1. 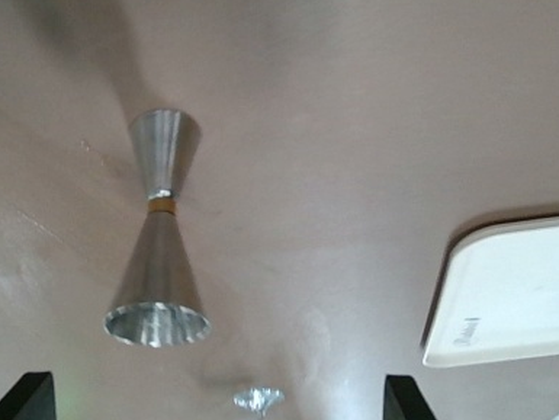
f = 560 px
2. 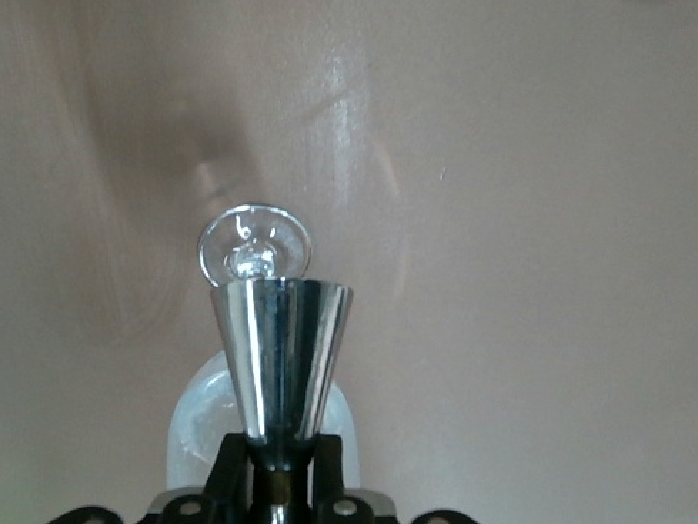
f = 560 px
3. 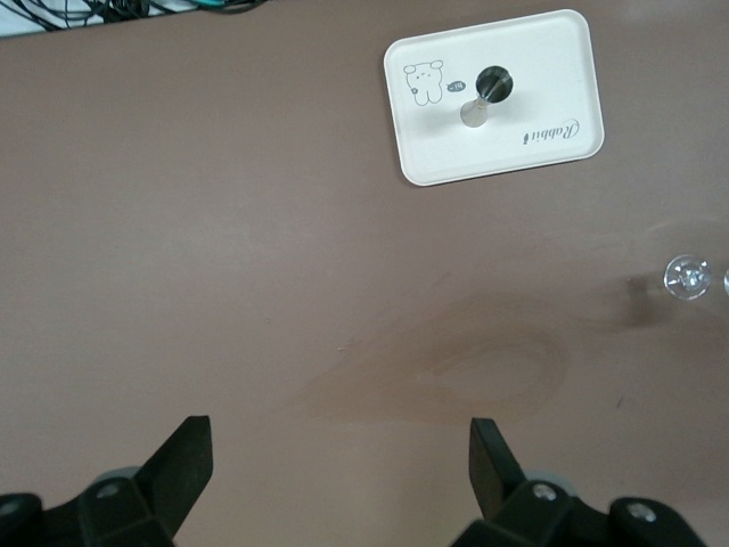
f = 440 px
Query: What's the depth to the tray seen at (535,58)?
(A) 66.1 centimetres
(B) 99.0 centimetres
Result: (A) 66.1 centimetres
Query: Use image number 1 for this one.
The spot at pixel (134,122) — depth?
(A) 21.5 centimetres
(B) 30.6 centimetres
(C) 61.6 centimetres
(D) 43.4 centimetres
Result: (B) 30.6 centimetres
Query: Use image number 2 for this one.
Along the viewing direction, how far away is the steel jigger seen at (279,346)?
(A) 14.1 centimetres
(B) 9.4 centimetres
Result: (A) 14.1 centimetres
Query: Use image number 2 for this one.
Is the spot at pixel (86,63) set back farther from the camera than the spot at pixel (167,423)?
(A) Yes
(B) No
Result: (B) No
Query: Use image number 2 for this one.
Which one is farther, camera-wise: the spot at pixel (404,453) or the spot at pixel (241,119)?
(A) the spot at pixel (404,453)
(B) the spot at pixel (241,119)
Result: (A) the spot at pixel (404,453)
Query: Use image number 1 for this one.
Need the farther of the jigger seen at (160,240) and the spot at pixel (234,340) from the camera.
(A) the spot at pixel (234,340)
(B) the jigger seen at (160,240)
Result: (A) the spot at pixel (234,340)
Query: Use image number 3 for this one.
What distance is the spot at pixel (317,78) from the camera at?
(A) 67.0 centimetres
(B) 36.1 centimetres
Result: (A) 67.0 centimetres
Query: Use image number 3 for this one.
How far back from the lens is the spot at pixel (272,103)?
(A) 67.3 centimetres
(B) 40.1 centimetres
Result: (A) 67.3 centimetres
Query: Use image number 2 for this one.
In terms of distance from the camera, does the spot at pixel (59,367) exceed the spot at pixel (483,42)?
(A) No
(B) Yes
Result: (B) Yes
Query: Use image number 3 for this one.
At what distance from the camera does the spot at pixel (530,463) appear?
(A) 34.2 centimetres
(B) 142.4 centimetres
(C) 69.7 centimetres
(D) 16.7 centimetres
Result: (C) 69.7 centimetres
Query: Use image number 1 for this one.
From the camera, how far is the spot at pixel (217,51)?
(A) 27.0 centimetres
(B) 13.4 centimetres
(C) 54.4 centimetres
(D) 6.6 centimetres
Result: (A) 27.0 centimetres
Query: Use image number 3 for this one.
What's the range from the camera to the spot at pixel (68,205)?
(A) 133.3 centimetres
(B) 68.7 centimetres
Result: (B) 68.7 centimetres
